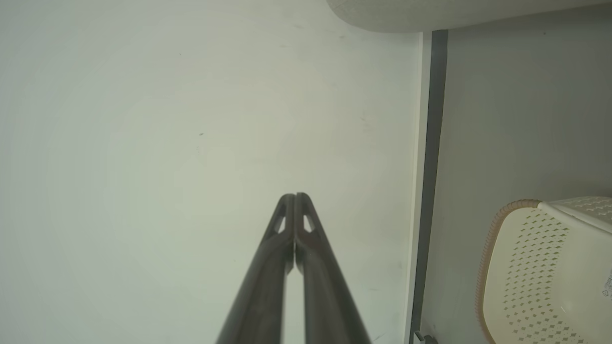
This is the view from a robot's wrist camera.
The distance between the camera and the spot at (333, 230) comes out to 27 inches.
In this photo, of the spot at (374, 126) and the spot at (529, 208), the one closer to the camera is the spot at (529, 208).
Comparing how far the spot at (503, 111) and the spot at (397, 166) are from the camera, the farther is the spot at (397, 166).
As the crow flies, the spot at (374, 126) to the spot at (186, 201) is 19 inches.
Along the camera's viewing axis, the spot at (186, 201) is 23 inches out.
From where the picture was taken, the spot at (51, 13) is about 16 inches away.
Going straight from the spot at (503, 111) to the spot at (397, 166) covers 10 inches.
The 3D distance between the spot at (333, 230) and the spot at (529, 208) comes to 17 inches.
